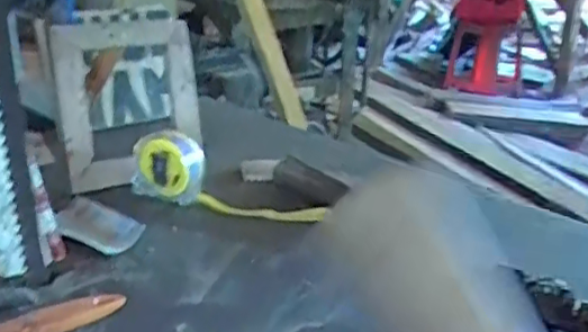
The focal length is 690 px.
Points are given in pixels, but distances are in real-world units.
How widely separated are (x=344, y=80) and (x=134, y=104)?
1836mm

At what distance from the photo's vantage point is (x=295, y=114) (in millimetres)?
1634

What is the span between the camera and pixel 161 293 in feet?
1.687

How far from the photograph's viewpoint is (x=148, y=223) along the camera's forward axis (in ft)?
1.965

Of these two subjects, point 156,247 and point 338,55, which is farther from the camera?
point 338,55

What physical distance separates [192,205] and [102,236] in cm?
9.7

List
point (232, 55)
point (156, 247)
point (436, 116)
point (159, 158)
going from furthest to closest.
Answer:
point (436, 116), point (232, 55), point (159, 158), point (156, 247)

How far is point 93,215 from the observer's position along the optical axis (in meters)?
0.608

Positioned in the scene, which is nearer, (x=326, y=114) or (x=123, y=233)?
(x=123, y=233)

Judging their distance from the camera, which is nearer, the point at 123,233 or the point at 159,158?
the point at 123,233

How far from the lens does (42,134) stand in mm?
727

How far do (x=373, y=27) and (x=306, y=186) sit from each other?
2.060 meters

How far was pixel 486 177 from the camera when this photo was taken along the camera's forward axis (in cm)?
223.5

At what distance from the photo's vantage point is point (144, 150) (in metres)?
0.654

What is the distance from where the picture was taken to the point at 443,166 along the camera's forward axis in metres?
2.392

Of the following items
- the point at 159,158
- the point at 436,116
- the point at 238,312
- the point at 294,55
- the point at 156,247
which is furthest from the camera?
the point at 436,116

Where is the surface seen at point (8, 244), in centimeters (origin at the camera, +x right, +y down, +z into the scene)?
(-21.5, 5.9, 51.2)

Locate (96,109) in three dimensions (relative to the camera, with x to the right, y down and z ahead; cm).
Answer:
(-23.9, -6.8, 82.9)

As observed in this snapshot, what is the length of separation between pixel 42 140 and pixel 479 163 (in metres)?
1.885

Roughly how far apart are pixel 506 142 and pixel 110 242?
220.0 centimetres

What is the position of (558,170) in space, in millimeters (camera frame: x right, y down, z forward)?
(901, 16, 2396)

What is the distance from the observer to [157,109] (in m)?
0.871

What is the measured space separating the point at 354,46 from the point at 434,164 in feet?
1.643
